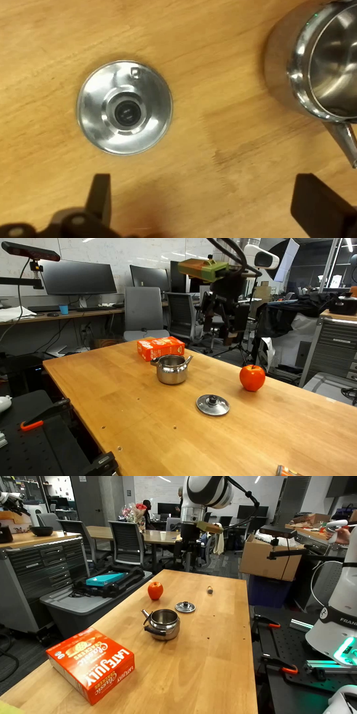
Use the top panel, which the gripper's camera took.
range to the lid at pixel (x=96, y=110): 33.0 centimetres
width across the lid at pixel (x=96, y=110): 9.6 centimetres
